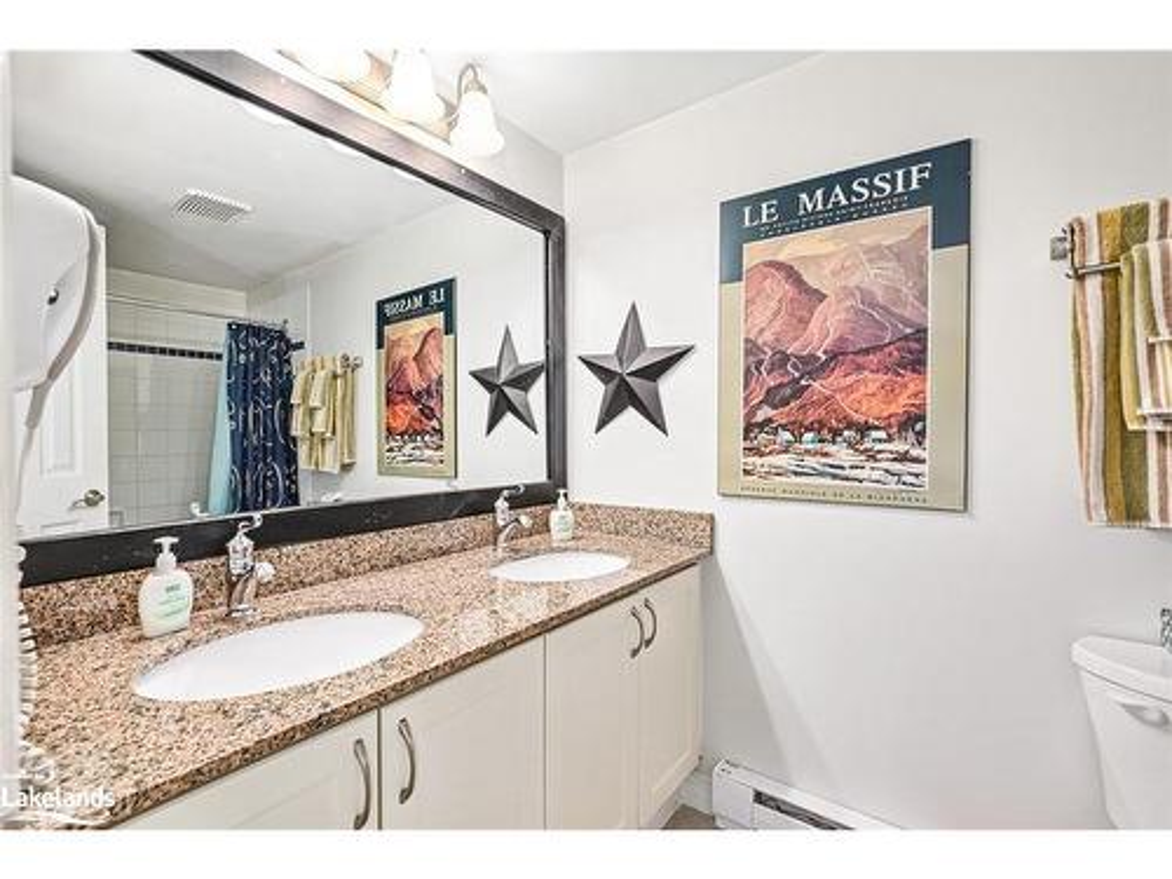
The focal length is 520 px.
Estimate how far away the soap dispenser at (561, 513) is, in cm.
176.4
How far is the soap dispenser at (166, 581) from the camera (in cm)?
91.4
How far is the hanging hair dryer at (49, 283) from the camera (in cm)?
62.4
